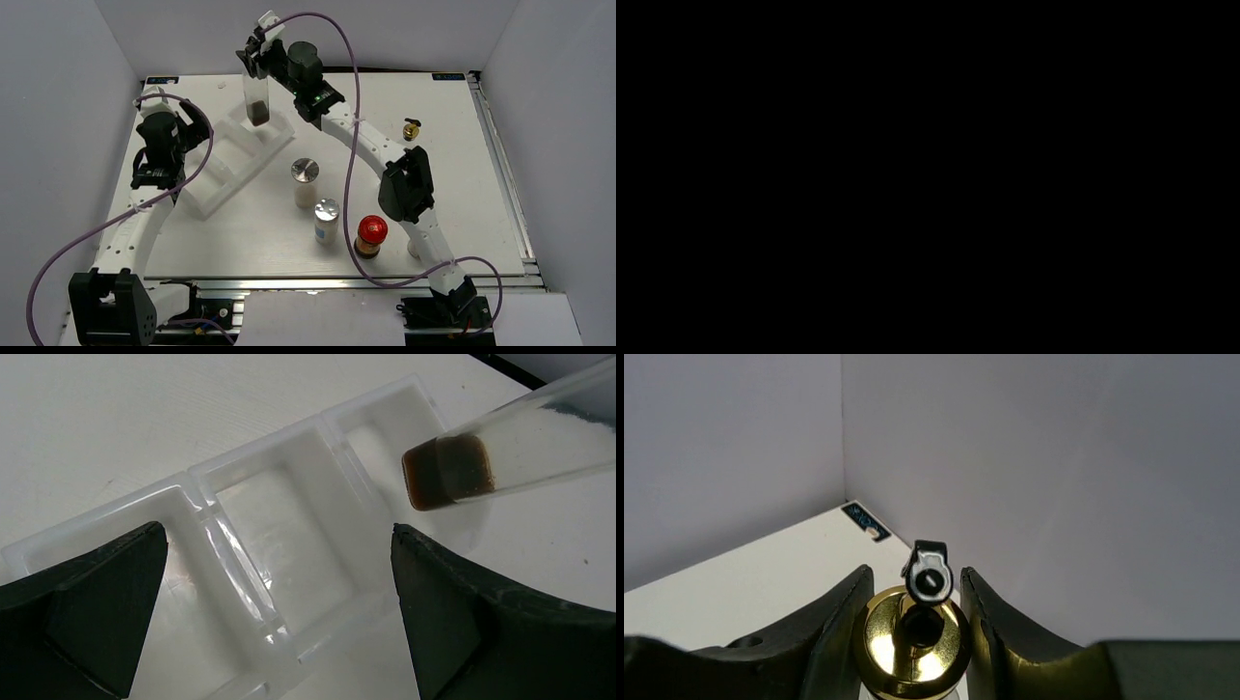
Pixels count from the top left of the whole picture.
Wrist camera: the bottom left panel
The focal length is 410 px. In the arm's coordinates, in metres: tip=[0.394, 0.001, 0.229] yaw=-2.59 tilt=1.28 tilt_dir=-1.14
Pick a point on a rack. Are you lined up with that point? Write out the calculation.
Rack: at (279, 503)
Where the gripper would land if lowered vertically: (193, 595)
Error right in the image ≈ 0.072 m
Error up in the image ≈ 0.086 m
Image right, in the arm's axes = (cos(yaw), sin(yaw)) = (cos(-2.59), sin(-2.59)) = (-0.852, -0.524)
Image up, in the arm's axes = (-sin(yaw), cos(yaw)) = (0.524, -0.852)
Move = error right · image right + error up · image up = 0.072 · (-0.852, -0.524) + 0.086 · (0.524, -0.852) = (-0.016, -0.111) m
New position = tip + move = (0.394, 0.001) + (-0.016, -0.111) = (0.378, -0.110) m
Distance to move = √((-0.016)² + (-0.111)²) = 0.112 m
Lined up (within 0.02 m)? 0.112 ≥ 0.02, so no
